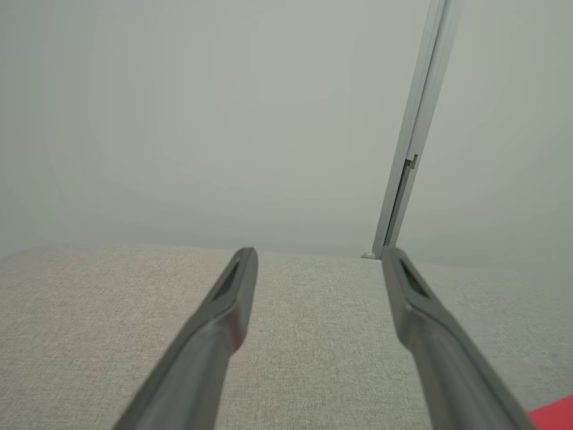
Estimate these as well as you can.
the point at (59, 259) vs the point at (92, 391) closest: The point at (92, 391).
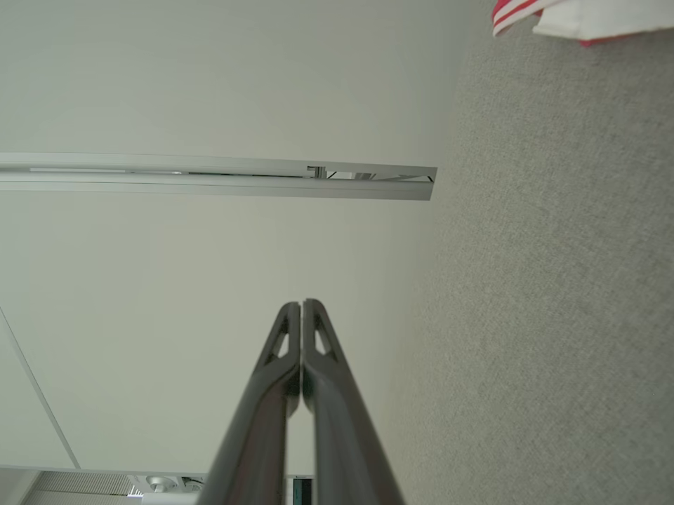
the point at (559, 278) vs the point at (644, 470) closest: The point at (644, 470).
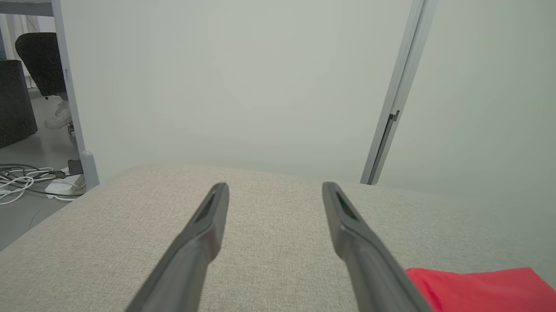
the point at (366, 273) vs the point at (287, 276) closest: The point at (366, 273).
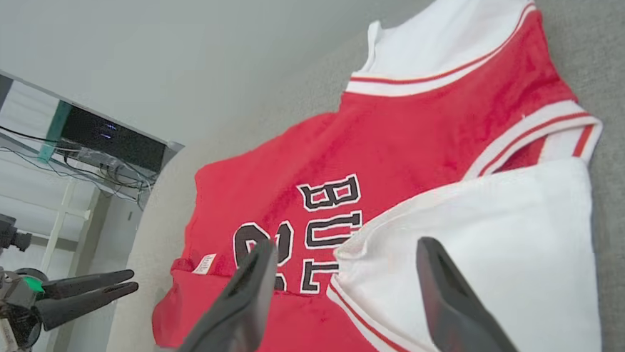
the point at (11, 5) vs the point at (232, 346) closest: The point at (232, 346).
